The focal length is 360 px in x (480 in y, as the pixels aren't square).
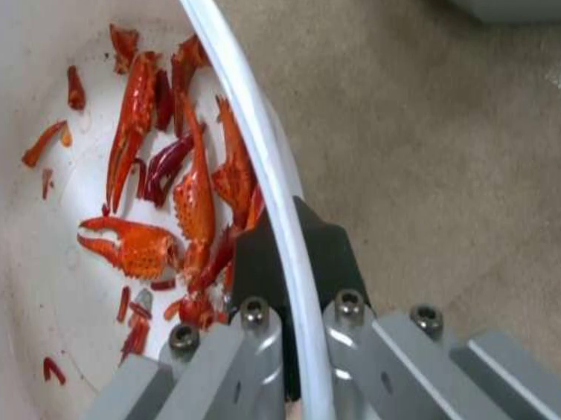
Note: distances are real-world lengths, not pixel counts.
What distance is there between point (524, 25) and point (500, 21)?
5.9 centimetres

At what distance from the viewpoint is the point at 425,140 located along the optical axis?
29.17 inches

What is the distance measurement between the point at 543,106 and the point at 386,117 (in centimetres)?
26.7

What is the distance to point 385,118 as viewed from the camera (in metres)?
0.766

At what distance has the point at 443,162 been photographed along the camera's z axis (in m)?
0.730

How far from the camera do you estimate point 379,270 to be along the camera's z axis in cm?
75.9

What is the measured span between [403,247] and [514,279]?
0.191 m

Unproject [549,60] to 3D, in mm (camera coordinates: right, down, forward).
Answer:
(481, -202, 675)

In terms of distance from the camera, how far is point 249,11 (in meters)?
0.865

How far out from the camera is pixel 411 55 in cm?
75.2

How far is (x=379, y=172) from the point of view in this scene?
2.507ft

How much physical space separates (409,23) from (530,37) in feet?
0.689

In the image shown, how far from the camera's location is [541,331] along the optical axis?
683 mm

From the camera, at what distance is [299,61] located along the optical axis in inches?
32.45

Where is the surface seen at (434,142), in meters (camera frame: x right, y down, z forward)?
(0.304, -0.101, 0.736)

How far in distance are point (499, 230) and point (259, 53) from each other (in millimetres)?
568

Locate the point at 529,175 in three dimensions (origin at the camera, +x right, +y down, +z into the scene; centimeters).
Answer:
(45.0, -4.7, 68.7)
